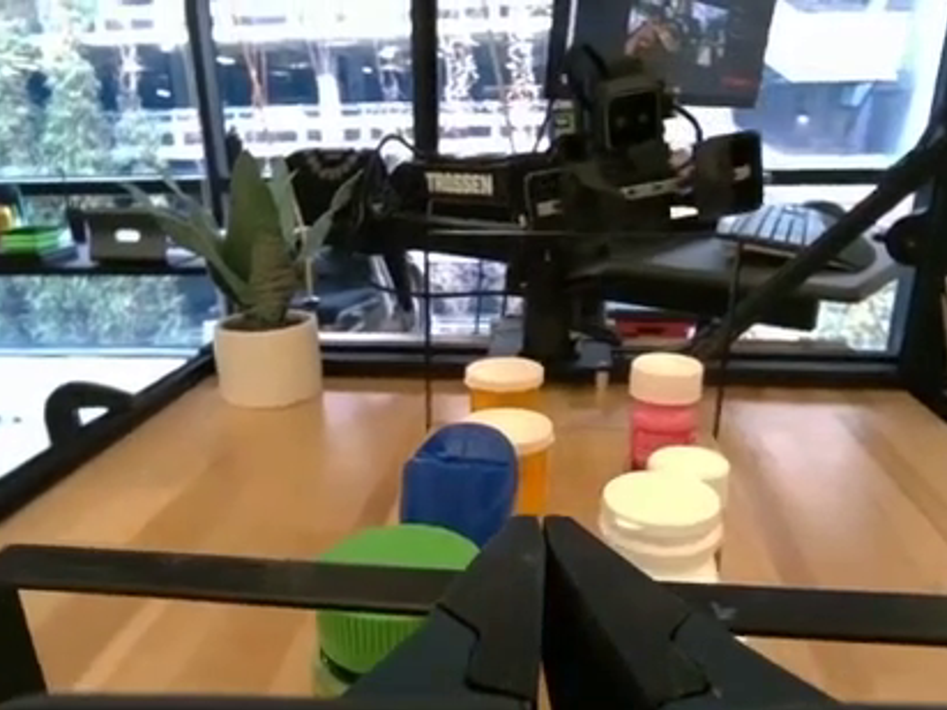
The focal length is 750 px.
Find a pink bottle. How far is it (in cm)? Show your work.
Position in the image: (664, 383)
Edge pixels: (632, 411), (697, 411)
Apparent span = 697 - 632 = 65 px
True span: about 3.6 cm
Distance = focal length * true span / apparent span = 750 * 3.6 / 65 = 41.5 cm
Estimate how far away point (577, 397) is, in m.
0.722
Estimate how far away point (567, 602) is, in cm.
8.3
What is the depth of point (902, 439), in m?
0.588
